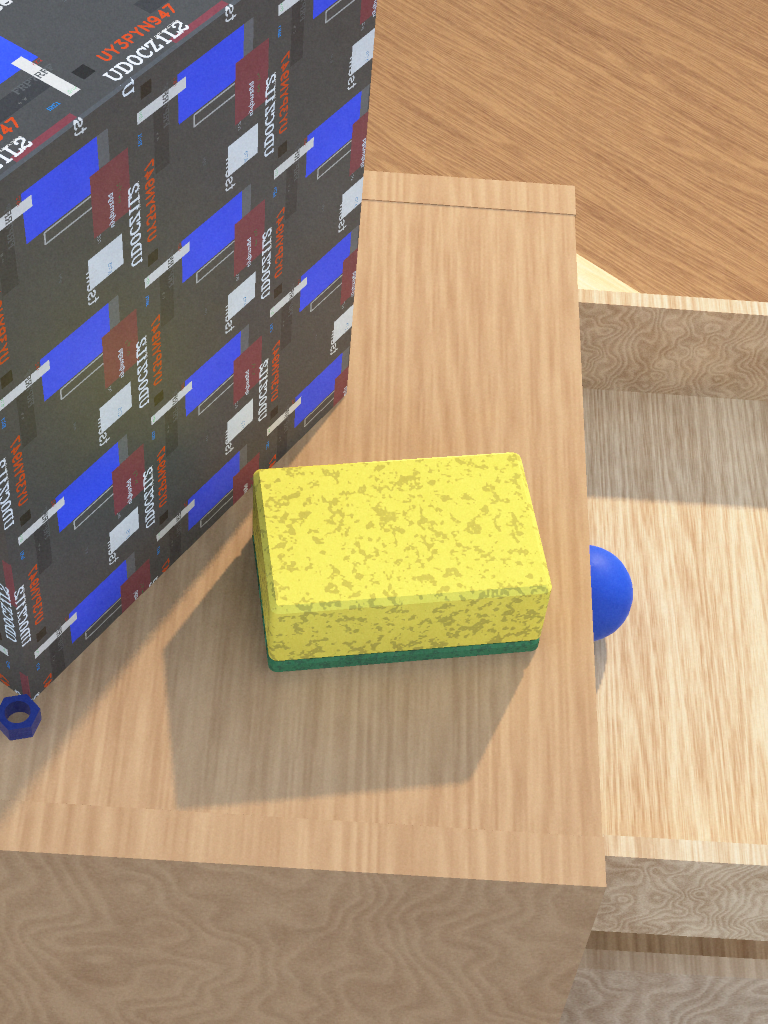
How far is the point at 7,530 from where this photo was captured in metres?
0.548

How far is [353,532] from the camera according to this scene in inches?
24.71

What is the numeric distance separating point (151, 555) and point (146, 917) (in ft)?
0.400

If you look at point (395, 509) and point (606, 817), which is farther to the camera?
point (606, 817)

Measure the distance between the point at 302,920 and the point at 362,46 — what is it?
28.4cm

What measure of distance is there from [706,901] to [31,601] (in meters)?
0.262

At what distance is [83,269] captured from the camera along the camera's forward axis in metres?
0.510

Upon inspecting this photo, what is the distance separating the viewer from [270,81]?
21.38 inches

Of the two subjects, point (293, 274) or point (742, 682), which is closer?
point (293, 274)

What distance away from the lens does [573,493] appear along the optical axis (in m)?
0.693

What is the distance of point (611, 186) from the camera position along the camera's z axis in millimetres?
2909

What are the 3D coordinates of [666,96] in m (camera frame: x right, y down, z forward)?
(0.463, -0.681, 3.054)

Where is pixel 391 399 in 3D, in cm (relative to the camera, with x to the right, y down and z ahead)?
(0.3, -4.3, 71.6)

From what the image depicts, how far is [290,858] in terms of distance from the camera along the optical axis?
0.592m

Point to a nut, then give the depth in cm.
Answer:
(15, 707), 61.6 cm

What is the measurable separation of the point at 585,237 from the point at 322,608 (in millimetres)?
2292

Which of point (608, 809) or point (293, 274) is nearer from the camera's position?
point (293, 274)

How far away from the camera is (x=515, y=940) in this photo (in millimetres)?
626
